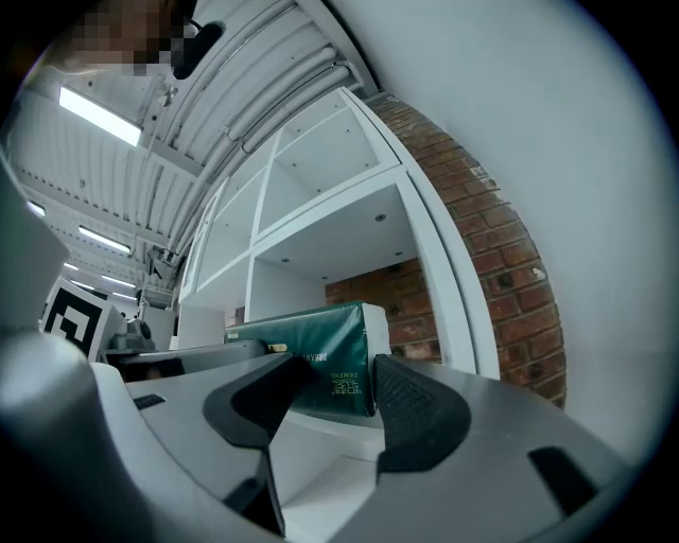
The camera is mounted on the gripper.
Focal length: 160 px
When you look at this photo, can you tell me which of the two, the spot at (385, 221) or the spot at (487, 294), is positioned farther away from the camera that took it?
spot at (487, 294)
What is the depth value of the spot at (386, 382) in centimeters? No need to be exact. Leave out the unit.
8
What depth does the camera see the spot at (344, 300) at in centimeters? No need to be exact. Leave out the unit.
49
